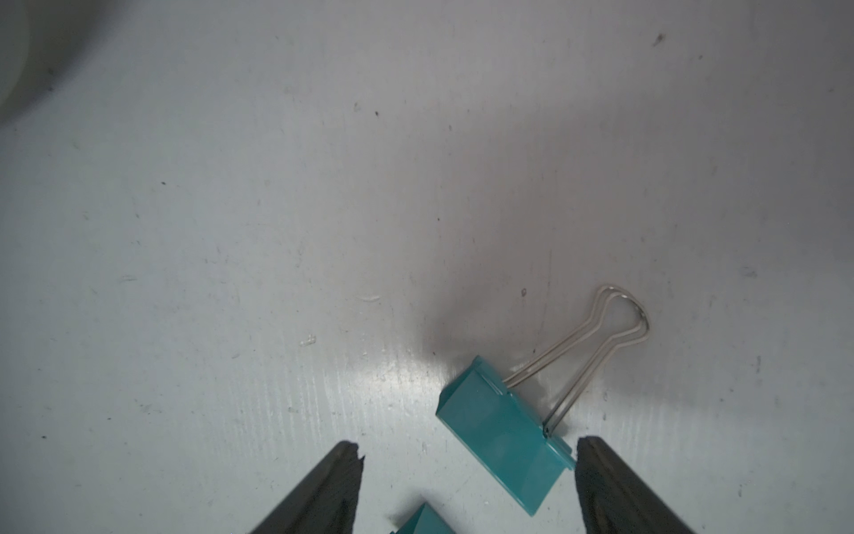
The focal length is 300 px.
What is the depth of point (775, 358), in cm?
10.0
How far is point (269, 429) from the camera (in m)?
0.141
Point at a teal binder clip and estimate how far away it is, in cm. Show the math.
Location: (487, 416)
Edges: (480, 460), (638, 301)
Apparent size = √((638 − 480)² + (460 − 301)²) = 224 px
Physical size ≈ 7.7 cm
Depth = focal length × physical size / apparent size = 300 × 7.7 / 224 = 10.3 cm
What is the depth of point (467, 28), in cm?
9.9
